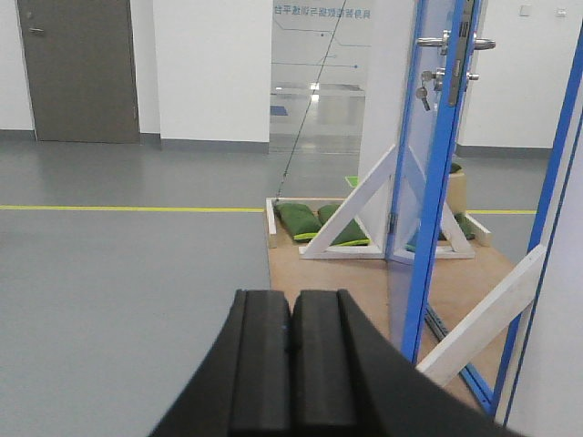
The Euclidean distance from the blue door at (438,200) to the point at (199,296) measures 1.2 meters.
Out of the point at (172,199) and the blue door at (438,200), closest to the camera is the blue door at (438,200).
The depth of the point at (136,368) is 1.5 meters.
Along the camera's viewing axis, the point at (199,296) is 1.9 meters out.
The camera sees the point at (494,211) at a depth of 3.0 meters.
